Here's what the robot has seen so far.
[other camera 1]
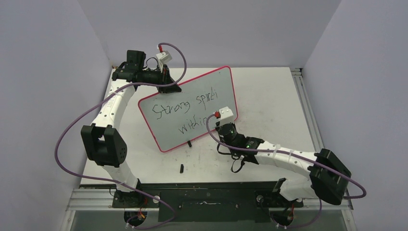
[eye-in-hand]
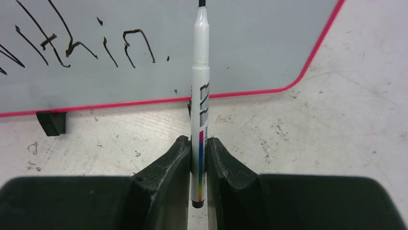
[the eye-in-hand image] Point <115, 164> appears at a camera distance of 24.2 cm.
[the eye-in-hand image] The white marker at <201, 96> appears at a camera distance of 11.5 cm.
